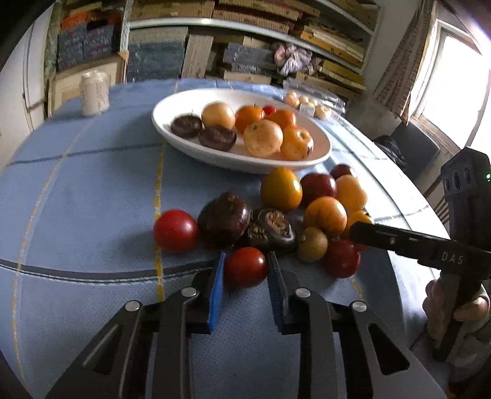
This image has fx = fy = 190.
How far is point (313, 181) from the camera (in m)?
0.174
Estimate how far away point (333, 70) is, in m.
1.065
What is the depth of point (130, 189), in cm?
15.7
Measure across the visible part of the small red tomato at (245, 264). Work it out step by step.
True size ≈ 2.6 cm
Edges: (245, 247), (245, 288)
Apparent size = 288 − 247 = 41 px
